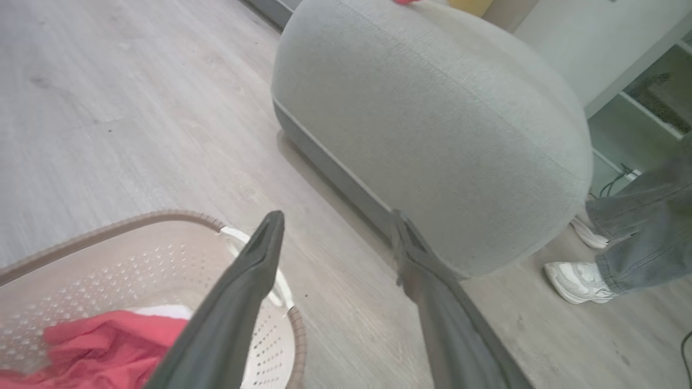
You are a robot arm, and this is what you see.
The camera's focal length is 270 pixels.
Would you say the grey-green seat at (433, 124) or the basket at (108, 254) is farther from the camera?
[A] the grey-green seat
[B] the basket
[A]
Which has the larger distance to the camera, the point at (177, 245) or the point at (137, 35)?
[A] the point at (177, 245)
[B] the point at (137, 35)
[B]
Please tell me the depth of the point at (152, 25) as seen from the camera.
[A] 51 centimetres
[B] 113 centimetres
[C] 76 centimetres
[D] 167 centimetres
[C]
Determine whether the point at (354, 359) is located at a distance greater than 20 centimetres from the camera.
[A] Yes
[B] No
[A]
